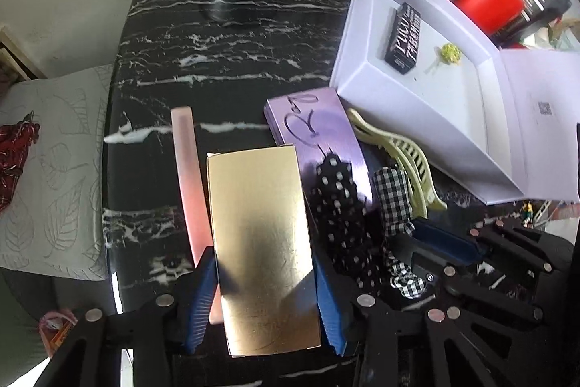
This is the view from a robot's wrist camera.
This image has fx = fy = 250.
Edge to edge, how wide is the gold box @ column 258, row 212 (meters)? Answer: around 0.040 meters
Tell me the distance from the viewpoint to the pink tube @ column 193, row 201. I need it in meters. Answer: around 0.139 meters
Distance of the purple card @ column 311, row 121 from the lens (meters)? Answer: around 0.150 meters
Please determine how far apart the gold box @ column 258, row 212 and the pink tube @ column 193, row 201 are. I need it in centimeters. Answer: around 5.5 centimeters
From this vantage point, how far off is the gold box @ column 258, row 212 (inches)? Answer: around 3.9 inches
